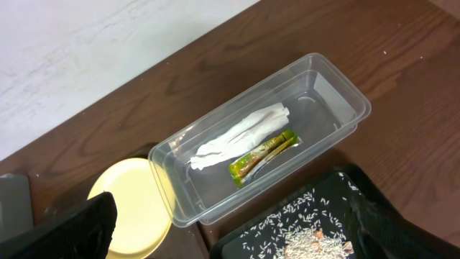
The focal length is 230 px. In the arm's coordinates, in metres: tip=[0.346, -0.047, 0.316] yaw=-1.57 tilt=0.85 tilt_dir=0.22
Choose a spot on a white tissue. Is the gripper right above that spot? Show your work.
White tissue: pixel (267, 119)
Where the gripper would land: (275, 223)
Offset right in the picture: about 0.000 m
Offset up in the picture: about 0.173 m
Picture right, in the arm's axes = (cos(yaw), sin(yaw)) = (cos(-1.57), sin(-1.57)) = (0.001, -1.000)
Picture up, in the arm's axes = (-sin(yaw), cos(yaw)) = (1.000, 0.001)
Move = offset right * picture right + offset up * picture up = 0.000 * (0.001, -1.000) + 0.173 * (1.000, 0.001) = (0.173, 0.000) m
Target = tip + move = (0.346, -0.047) + (0.173, 0.000) = (0.519, -0.047) m
Distance to move = sqrt(0.173^2 + 0.000^2) = 0.173 m
Lined up (within 0.02 m)? 0.173 >= 0.02, so no
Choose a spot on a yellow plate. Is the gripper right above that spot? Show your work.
Yellow plate: pixel (126, 180)
Where the gripper would land: (275, 223)
Offset right in the picture: about -0.289 m
Offset up in the picture: about 0.079 m
Picture right, in the arm's axes = (cos(yaw), sin(yaw)) = (cos(-1.57), sin(-1.57)) = (0.001, -1.000)
Picture up, in the arm's axes = (-sin(yaw), cos(yaw)) = (1.000, 0.001)
Move = offset right * picture right + offset up * picture up = -0.289 * (0.001, -1.000) + 0.079 * (1.000, 0.001) = (0.079, 0.289) m
Target = tip + move = (0.346, -0.047) + (0.079, 0.289) = (0.425, 0.242) m
Distance to move = sqrt(0.079^2 + 0.289^2) = 0.300 m
Lined up (within 0.02 m)? 0.300 >= 0.02, so no
